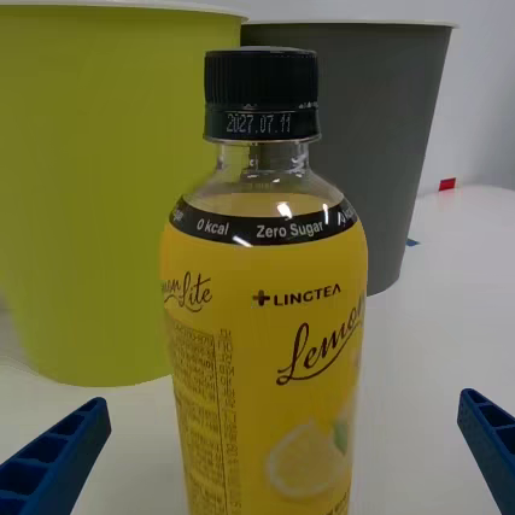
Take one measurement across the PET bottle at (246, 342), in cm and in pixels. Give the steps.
Actual size ≈ 5.7 cm
Edges: (168, 342), (362, 342)
Apparent size = 362 - 168 = 194 px
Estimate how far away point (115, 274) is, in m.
0.28
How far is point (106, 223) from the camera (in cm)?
26.6
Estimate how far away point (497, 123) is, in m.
0.75
